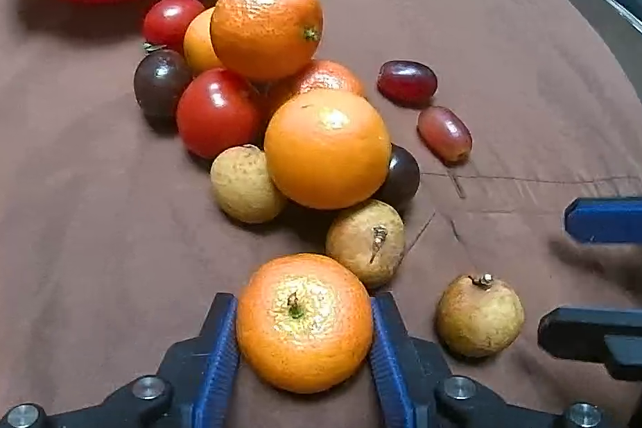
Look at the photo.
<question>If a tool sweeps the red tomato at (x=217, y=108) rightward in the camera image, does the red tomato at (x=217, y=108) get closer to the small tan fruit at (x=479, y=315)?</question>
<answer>yes</answer>
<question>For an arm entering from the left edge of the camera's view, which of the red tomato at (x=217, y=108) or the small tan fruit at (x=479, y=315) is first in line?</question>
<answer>the red tomato</answer>
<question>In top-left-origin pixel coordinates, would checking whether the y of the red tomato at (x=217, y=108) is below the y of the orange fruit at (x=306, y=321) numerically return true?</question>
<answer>yes</answer>
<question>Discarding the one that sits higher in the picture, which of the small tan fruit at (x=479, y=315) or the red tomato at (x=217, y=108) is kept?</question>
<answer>the small tan fruit</answer>
